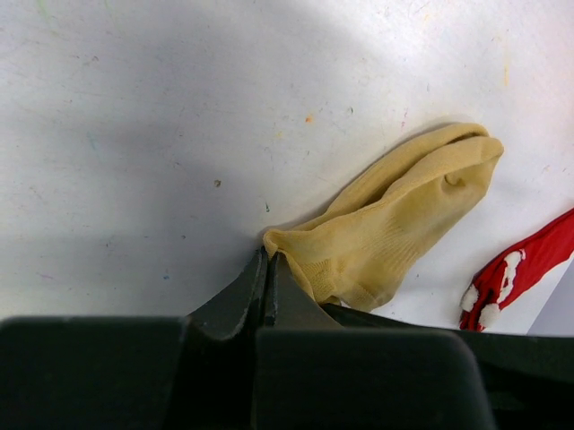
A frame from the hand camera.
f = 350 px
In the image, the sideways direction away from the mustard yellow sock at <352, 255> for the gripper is left.
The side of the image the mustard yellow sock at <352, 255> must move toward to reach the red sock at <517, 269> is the right.
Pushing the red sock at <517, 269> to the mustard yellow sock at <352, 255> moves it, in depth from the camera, closer
